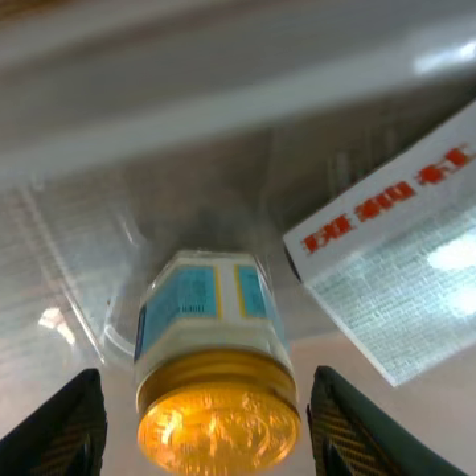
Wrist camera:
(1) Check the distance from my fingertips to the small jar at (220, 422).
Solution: 0.7 centimeters
